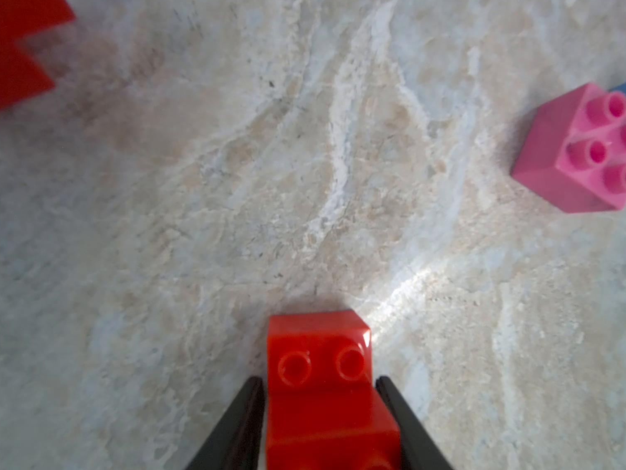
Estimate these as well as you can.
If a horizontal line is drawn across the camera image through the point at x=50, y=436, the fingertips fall above it.
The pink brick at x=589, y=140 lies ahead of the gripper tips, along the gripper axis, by 0.03 m.
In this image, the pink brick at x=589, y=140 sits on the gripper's right.
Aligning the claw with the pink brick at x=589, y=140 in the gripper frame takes 0.09 m to the right and 0.07 m up.
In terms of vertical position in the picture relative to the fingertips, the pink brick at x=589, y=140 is further up.
